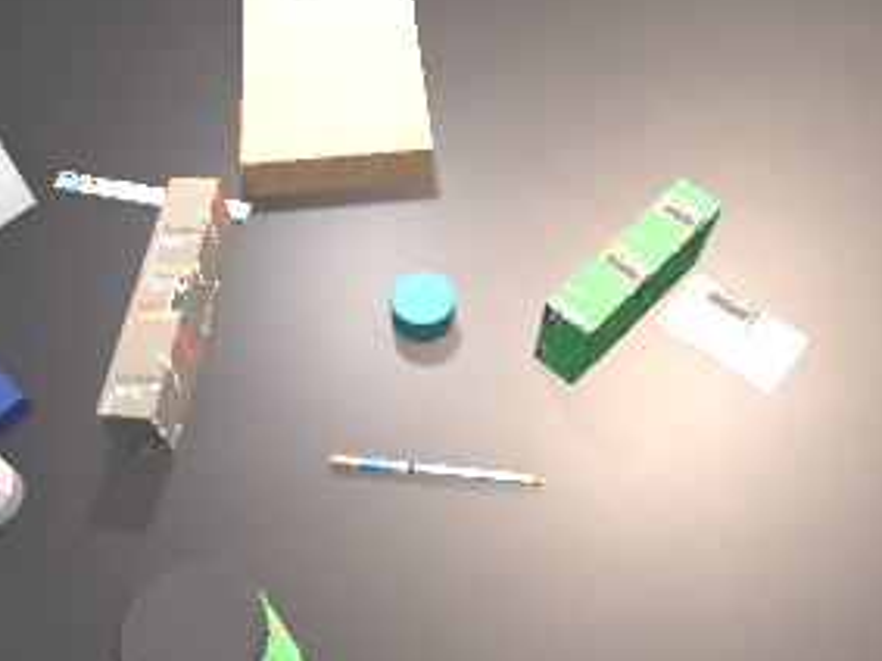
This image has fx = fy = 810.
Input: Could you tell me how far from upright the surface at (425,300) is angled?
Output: 90 deg
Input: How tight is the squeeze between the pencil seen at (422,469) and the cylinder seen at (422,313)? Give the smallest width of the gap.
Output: 9.0 centimeters
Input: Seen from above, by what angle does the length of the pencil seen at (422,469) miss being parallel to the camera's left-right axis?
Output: 5 deg
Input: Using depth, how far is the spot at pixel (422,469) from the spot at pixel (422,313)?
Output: 10.5 centimeters
